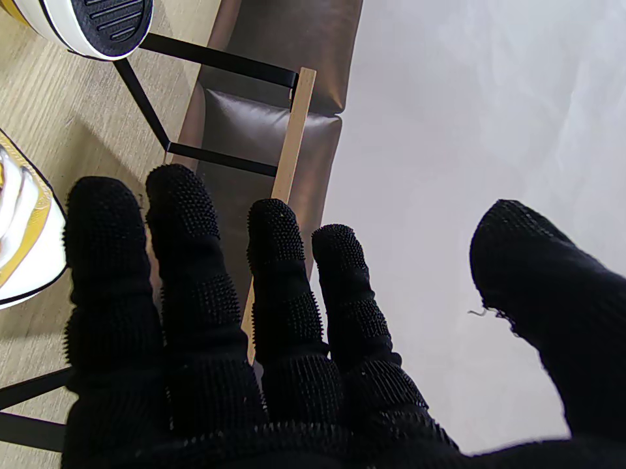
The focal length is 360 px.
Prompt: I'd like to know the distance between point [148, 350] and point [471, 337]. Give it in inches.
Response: 20.0 inches

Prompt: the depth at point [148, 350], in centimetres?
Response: 7.7 centimetres

